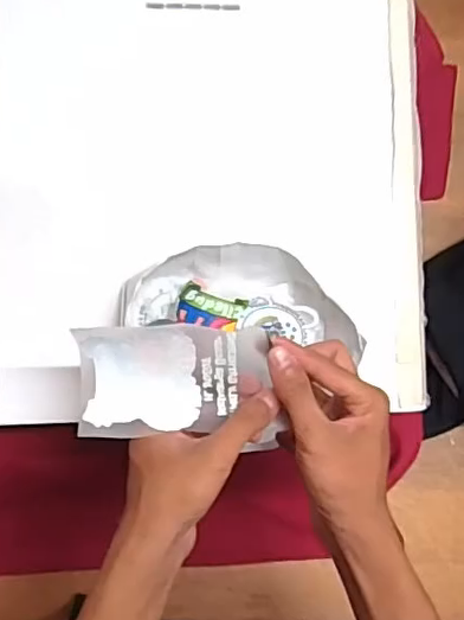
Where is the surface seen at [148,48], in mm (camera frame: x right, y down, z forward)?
(-75, -226, 617)

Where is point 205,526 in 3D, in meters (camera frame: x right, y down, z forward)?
(-0.030, 0.240, 0.707)

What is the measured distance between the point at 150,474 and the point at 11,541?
0.333 m

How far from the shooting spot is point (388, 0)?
64.0 centimetres

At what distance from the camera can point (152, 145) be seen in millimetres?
617

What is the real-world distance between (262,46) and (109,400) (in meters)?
0.367

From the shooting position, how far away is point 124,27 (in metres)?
0.615

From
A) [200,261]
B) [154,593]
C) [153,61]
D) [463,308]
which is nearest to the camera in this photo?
[154,593]

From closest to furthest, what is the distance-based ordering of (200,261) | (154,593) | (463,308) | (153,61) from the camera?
(154,593), (200,261), (153,61), (463,308)

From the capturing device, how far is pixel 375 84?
0.627m

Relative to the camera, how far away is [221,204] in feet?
2.044

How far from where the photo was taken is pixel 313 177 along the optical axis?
625 millimetres

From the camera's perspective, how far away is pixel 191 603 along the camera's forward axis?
0.689 meters

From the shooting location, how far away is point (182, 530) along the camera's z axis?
1.321 feet

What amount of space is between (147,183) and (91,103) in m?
0.082

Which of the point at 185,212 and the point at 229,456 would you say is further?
the point at 185,212

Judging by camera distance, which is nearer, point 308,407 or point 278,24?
point 308,407

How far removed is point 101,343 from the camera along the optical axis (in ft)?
1.420

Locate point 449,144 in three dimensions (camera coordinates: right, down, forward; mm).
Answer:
(249, -186, 805)

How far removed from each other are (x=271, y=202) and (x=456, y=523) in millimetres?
423

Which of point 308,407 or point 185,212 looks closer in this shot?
point 308,407

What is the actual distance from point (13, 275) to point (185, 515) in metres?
0.283

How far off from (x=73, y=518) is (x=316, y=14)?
1.763 feet
